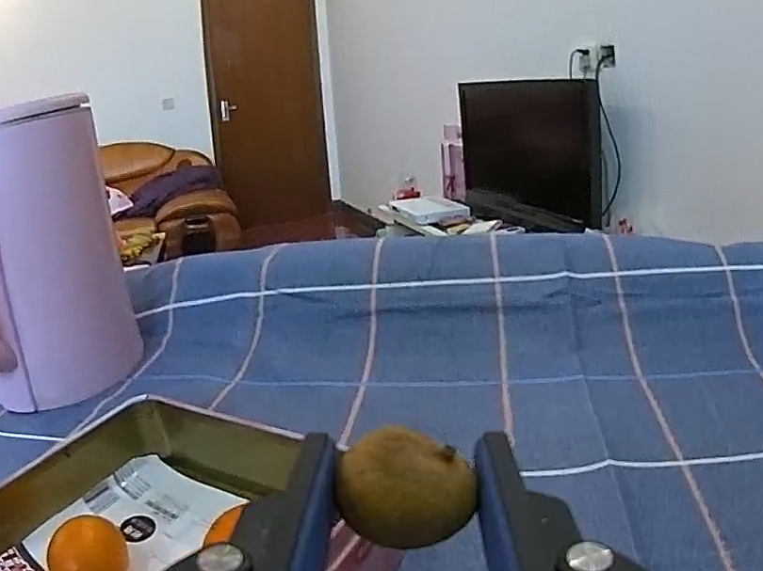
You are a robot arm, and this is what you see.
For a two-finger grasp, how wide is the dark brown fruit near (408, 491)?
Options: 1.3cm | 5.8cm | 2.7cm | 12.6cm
2.7cm
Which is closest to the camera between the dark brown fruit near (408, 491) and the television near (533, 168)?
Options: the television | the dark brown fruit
the dark brown fruit
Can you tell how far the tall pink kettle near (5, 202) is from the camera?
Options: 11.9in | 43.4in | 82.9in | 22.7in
11.9in
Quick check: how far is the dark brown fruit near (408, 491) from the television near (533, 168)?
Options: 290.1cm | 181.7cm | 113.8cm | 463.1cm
181.7cm
